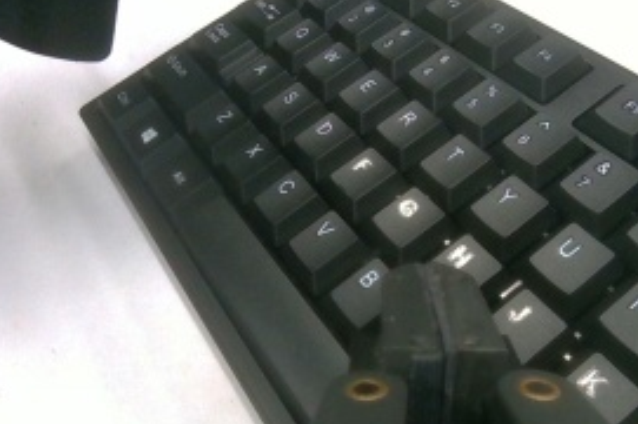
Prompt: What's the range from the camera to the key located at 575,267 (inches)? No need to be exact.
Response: It's 4 in away.

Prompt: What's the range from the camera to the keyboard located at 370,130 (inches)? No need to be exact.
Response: It's roughly 6 in from the lens.

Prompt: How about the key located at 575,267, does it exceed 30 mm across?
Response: nope

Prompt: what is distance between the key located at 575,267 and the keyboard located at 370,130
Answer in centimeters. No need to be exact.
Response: Looks like 7 cm.

